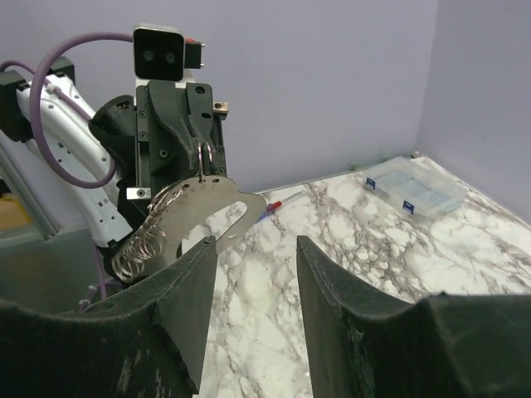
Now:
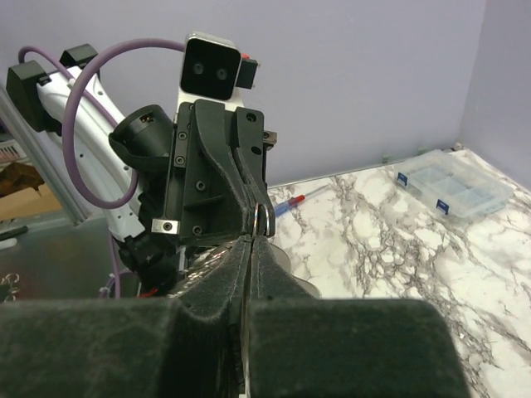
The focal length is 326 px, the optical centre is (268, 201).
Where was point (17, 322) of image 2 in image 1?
on the gripper
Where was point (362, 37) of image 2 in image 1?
[330, 54]
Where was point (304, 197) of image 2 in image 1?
[280, 203]
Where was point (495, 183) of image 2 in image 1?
[451, 185]
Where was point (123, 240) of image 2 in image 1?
[106, 245]
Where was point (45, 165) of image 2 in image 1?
[14, 177]
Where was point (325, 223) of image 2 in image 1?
[303, 226]
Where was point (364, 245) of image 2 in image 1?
[341, 245]
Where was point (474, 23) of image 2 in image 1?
[426, 45]
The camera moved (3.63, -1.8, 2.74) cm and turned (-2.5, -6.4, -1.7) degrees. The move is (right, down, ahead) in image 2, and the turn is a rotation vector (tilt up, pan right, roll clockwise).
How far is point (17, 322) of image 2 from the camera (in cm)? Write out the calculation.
Match in image 1: it moves with the camera, so can't triangulate
Depth ≈ 3.2 cm
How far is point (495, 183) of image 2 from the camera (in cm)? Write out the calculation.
Match in image 1: (451, 185)
Lens distortion: small
With the camera's turn undone = (451, 185) rotated by (2.5, 6.4, 1.7) degrees = (504, 175)
Parallax in x = 504 − 495 = 9 px, too small to triangulate
Depth ≈ 66.4 cm
